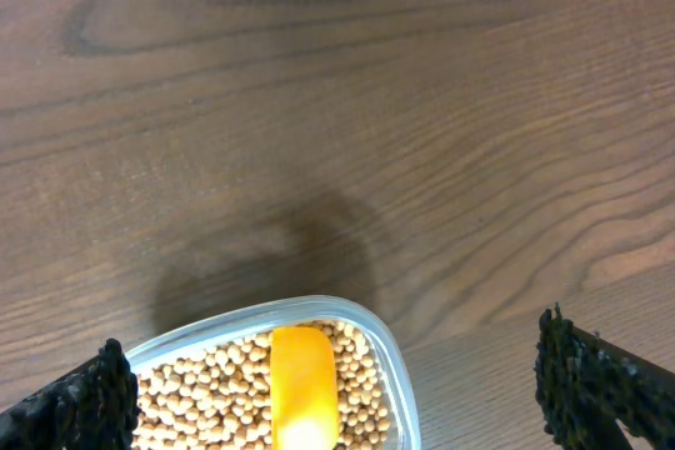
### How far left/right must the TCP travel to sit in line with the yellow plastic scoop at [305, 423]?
left: 0.007 metres

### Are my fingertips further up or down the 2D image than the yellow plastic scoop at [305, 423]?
up

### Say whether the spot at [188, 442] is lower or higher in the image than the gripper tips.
lower

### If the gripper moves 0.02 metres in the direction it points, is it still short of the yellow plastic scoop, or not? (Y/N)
Y

